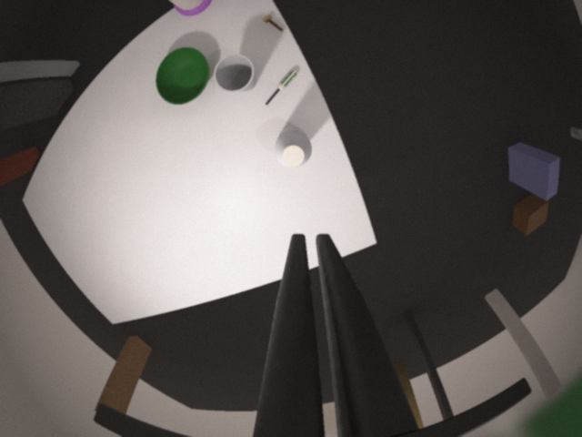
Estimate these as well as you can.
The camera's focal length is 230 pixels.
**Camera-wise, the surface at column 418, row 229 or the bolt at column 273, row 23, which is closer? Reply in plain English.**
The bolt at column 273, row 23 sits closer.

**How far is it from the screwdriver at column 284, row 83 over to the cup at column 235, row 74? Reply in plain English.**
Around 10.3 centimetres, point to point.

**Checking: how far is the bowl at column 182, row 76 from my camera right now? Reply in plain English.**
Around 40.0 centimetres.

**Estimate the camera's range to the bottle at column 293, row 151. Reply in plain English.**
Roughly 31.0 centimetres from the viewpoint.

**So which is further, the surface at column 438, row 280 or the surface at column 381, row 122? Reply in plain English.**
The surface at column 438, row 280 is more distant.

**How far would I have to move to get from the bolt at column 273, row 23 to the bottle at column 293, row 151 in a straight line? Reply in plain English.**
31.0 centimetres or so.

